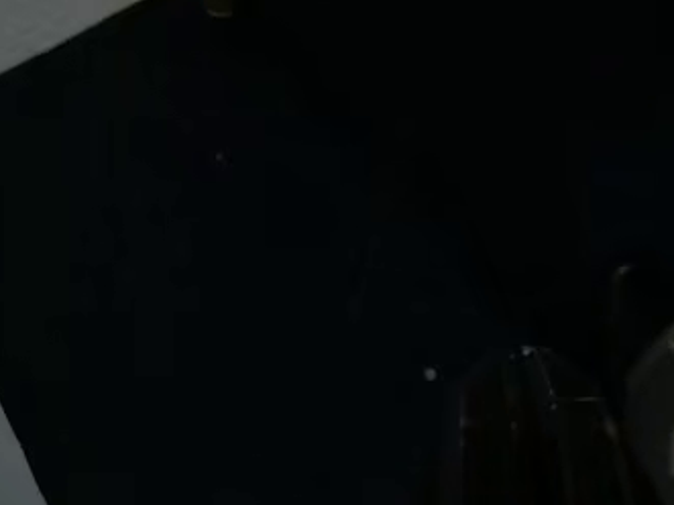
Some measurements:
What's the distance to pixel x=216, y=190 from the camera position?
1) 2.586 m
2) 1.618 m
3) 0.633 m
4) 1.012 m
3) 0.633 m
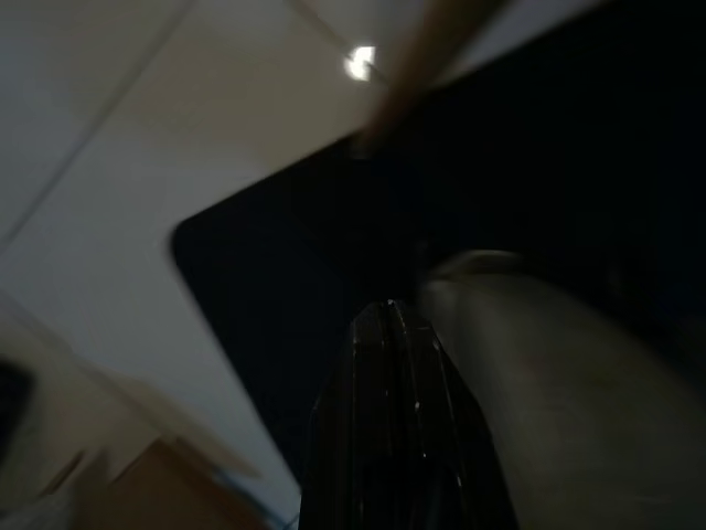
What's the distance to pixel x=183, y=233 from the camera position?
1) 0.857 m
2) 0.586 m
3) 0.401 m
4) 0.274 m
2) 0.586 m
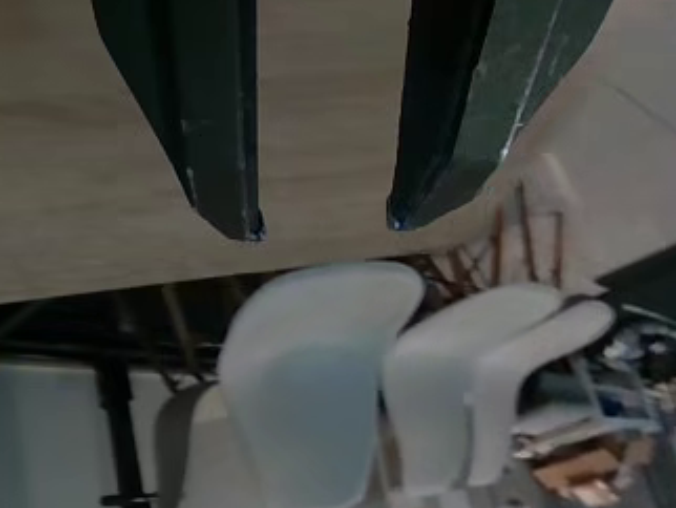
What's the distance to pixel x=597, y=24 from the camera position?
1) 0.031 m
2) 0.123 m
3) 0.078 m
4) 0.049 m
3) 0.078 m
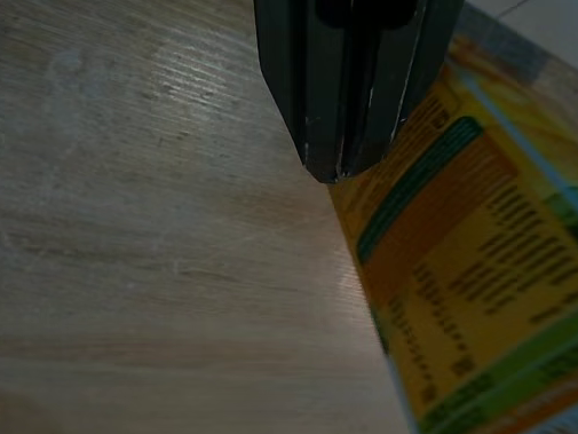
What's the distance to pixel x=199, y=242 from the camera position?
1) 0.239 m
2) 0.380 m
1) 0.239 m
